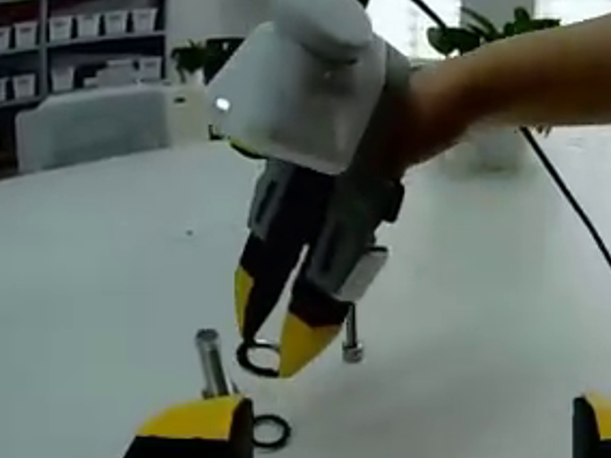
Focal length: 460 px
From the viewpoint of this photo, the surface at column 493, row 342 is 388 millimetres away.
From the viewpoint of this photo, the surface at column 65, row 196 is 833 millimetres away.
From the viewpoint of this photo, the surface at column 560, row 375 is 334 millimetres away.
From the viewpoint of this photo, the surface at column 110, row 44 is 3733 millimetres away.
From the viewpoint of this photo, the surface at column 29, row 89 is 3419 millimetres away.
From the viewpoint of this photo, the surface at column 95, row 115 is 1084 millimetres away.
